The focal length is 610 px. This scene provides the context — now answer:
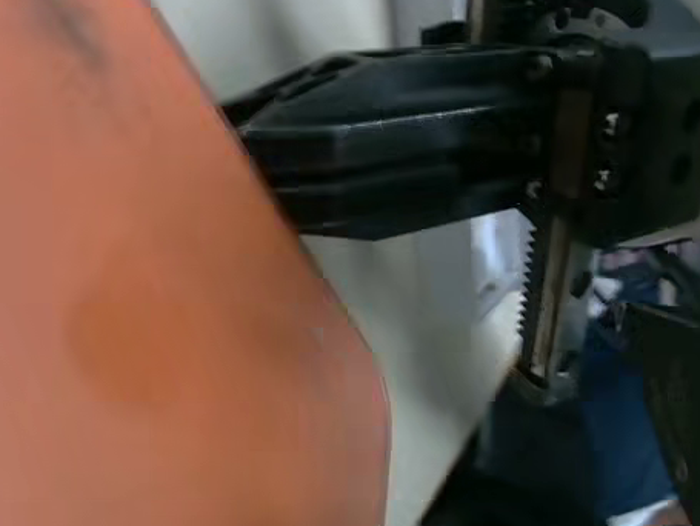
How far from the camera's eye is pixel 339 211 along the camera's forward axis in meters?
0.10

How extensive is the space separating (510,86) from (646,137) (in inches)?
0.94

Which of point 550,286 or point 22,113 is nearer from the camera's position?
point 22,113

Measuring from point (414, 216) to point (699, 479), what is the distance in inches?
2.25

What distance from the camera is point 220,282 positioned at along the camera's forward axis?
0.09 metres

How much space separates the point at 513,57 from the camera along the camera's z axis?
0.10 m

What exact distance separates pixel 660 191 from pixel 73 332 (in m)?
0.10

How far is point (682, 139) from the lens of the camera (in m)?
0.10

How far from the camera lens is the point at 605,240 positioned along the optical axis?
111 mm

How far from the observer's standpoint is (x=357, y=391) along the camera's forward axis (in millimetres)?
129

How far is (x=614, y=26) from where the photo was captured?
0.357ft

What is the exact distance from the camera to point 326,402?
0.382 ft

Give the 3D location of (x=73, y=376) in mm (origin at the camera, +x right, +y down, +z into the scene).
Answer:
(-36, 15, 78)

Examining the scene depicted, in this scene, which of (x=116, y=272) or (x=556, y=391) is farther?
(x=556, y=391)

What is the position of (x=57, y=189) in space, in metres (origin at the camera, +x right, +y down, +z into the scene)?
(-0.039, -0.010, 0.080)

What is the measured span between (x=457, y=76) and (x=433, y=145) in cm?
1.2
